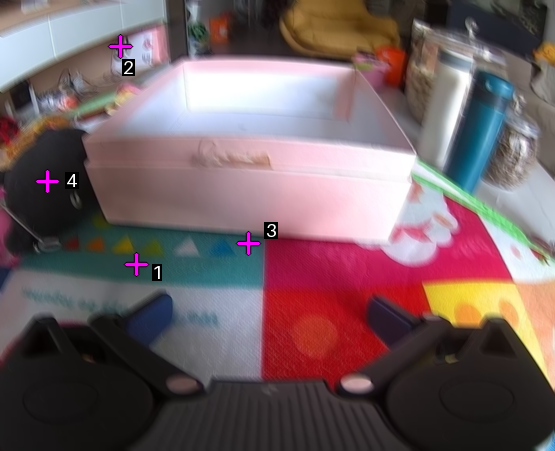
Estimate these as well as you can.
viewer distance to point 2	154.7 cm.
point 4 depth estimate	15.0 cm.
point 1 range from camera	17.2 cm.
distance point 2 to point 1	209.9 cm.
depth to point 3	18.7 cm.
